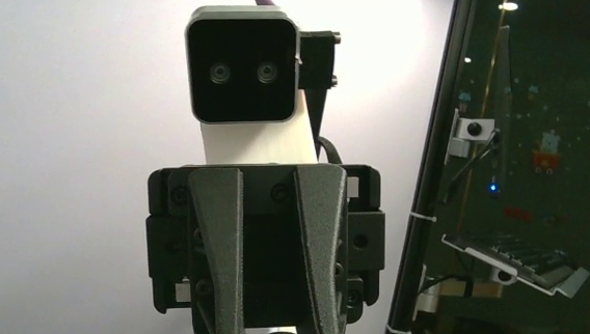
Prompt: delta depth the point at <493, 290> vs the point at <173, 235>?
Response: 26.0 inches.

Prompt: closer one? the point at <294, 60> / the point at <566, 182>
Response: The point at <294, 60>.

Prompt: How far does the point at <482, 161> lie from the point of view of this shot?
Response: 31.1 inches.

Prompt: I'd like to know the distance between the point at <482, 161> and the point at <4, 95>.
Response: 31.2 inches.

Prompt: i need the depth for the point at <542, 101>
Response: 102.1 inches.

